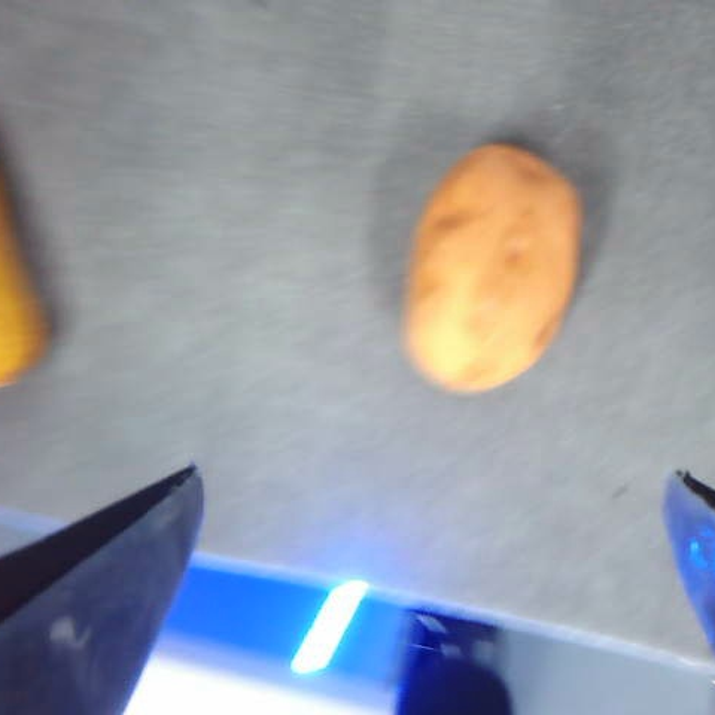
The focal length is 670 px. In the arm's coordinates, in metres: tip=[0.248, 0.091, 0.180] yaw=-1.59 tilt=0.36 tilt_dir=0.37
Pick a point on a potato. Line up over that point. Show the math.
Potato: at (492, 265)
Going straight down, the gripper lands at: (495, 398)
Error right in the image: about 0.001 m
Error up in the image: about 0.055 m
Image right, in the arm's axes = (cos(yaw), sin(yaw)) = (cos(-1.59), sin(-1.59)) = (-0.019, -1.000)
Image up, in the arm's axes = (-sin(yaw), cos(yaw)) = (1.000, -0.019)
Move = error right * image right + error up * image up = 0.001 * (-0.019, -1.000) + 0.055 * (1.000, -0.019) = (0.055, -0.002) m
Goal = tip + move = (0.248, 0.091) + (0.055, -0.002) = (0.303, 0.089) m
Distance to move = sqrt(0.055^2 + (-0.002)^2) = 0.055 m
Already lined up (within 0.02 m)? 0.055 >= 0.02, so no
